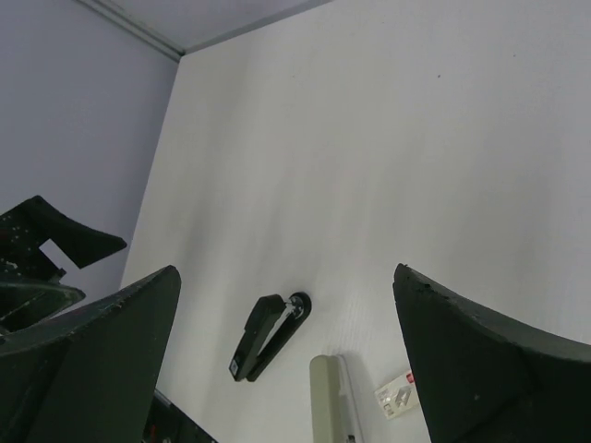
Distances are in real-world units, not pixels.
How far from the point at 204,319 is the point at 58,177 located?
1.559 ft

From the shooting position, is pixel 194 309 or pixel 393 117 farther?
pixel 194 309

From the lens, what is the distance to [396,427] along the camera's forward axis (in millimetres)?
370

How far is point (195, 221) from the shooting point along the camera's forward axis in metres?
0.69

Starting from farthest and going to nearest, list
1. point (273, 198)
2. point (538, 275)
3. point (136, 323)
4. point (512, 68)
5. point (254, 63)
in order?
point (254, 63), point (273, 198), point (512, 68), point (538, 275), point (136, 323)

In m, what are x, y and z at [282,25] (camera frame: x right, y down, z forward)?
(-0.024, -0.356, 0.641)

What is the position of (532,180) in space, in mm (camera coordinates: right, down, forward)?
(223, -42, 338)

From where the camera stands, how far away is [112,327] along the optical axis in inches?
3.68

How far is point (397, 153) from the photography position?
0.44 meters

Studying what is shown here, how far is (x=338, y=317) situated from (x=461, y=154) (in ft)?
0.76

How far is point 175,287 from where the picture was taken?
145 mm

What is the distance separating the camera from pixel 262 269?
542 mm

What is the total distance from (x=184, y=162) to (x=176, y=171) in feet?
0.09

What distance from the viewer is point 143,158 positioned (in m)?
0.91

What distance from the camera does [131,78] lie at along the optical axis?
861 mm

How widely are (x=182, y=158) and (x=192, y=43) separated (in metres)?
0.31

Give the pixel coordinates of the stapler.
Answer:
[268,337]

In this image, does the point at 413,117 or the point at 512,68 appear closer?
the point at 512,68
